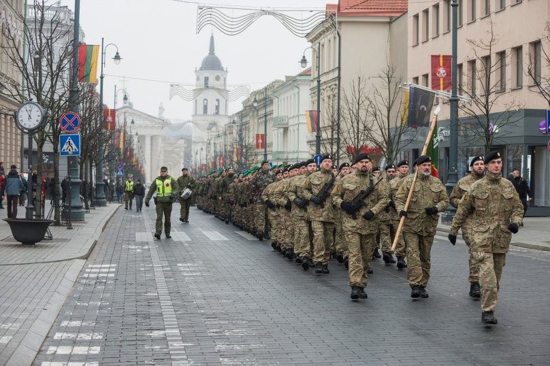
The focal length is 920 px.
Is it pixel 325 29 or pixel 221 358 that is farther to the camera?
pixel 325 29

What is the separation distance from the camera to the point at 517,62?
36.0 m

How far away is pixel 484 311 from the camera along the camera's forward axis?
9500 millimetres

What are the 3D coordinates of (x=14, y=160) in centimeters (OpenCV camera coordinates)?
(-1343, -114, 4738)

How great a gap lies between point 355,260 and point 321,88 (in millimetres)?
61003

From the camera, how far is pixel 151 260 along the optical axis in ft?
55.0

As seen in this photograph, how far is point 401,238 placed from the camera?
16.2 metres

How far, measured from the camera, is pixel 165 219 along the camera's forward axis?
23375 millimetres

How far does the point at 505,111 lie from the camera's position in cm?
3488

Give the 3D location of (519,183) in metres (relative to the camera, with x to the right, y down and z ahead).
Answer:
(7.61, 0.01, 28.62)

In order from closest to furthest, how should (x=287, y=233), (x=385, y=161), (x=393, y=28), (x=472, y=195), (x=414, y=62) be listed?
1. (x=472, y=195)
2. (x=287, y=233)
3. (x=385, y=161)
4. (x=414, y=62)
5. (x=393, y=28)

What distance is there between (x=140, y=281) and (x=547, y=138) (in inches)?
941

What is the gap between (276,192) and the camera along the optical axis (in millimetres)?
18078

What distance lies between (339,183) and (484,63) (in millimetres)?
27608

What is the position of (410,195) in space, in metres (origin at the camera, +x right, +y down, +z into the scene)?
(1.78, 0.17, 12.12)

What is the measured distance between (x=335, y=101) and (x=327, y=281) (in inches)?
1981

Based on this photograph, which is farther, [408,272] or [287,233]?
[287,233]

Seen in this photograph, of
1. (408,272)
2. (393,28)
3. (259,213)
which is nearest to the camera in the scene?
(408,272)

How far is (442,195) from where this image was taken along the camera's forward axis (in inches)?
487

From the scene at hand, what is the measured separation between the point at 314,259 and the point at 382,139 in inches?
1716

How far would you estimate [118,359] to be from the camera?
25.3ft

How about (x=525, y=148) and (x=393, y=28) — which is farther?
(x=393, y=28)

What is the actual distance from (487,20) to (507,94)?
163 inches
